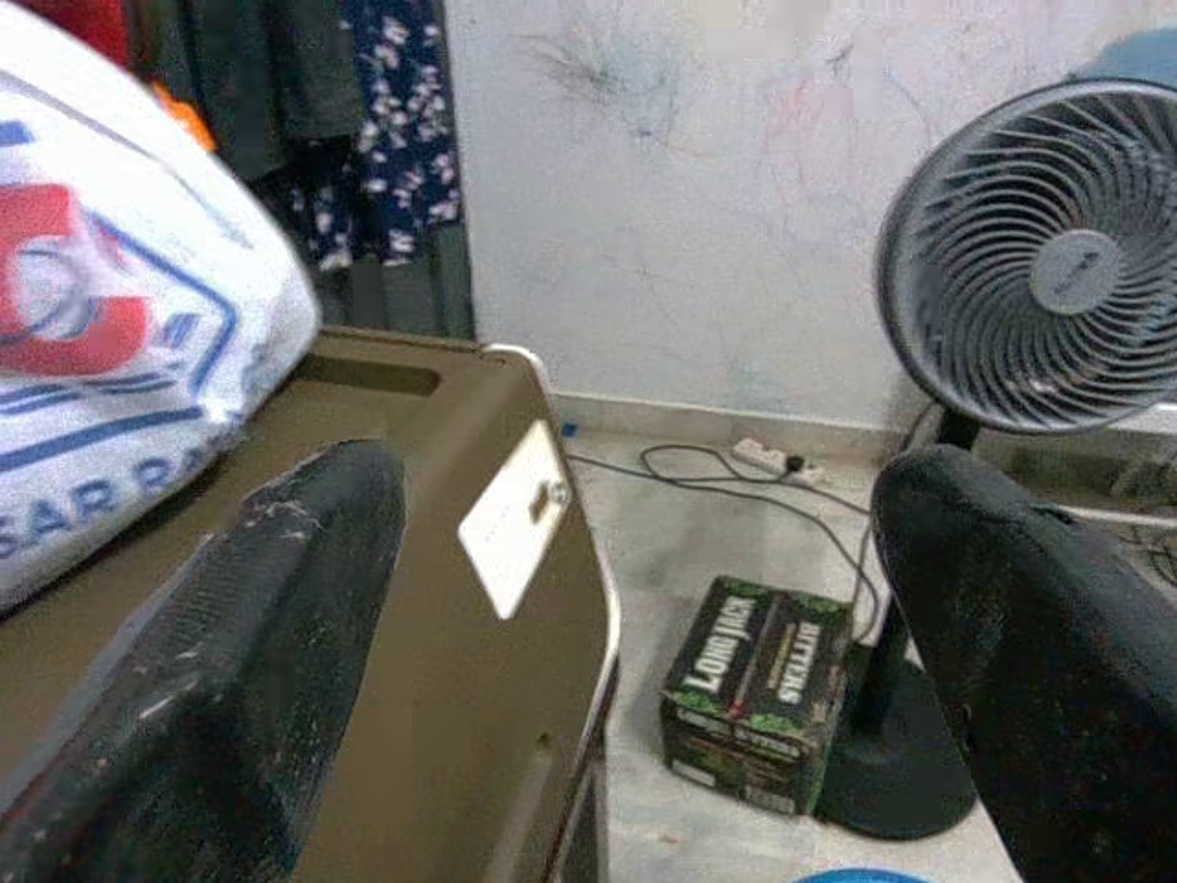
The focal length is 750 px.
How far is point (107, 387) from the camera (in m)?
0.24
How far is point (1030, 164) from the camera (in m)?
0.53
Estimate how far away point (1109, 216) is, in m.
0.53
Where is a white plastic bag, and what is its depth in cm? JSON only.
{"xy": [157, 304], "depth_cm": 26.5}
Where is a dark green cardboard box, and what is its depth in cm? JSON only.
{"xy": [754, 688], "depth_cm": 86.0}
